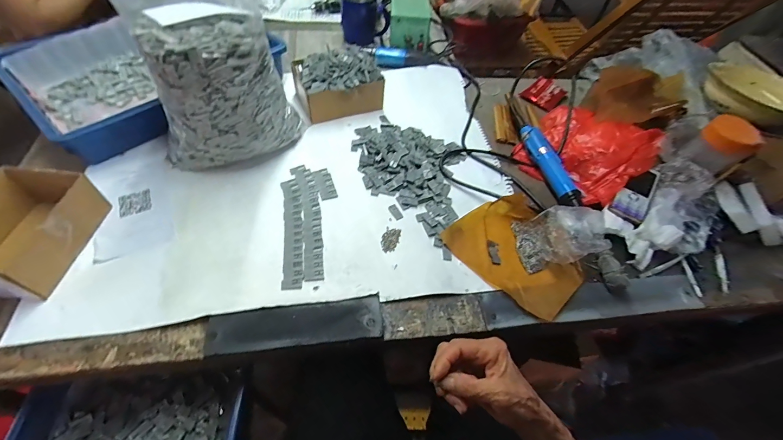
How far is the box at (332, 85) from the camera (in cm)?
69.9
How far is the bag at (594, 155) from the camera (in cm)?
62.4
